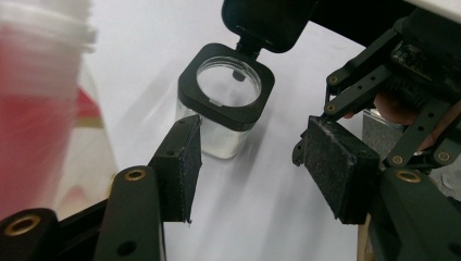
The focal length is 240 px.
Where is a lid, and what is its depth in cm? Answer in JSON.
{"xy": [268, 21], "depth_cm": 19.9}
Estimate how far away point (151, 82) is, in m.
0.28
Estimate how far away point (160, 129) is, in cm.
25.2
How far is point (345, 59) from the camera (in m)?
0.39
